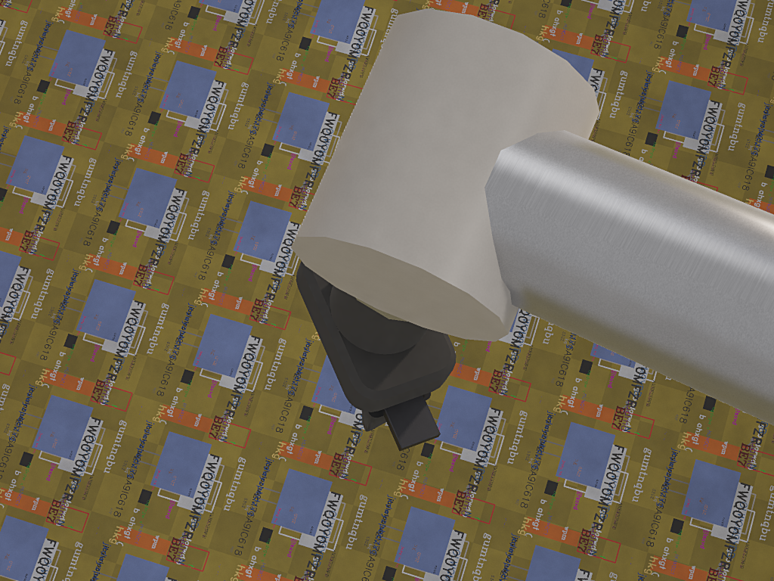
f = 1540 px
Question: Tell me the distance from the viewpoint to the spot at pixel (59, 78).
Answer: About 2.01 meters.

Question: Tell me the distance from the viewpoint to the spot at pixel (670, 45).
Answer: About 1.99 meters.

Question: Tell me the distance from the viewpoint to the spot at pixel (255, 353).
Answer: About 1.90 meters.

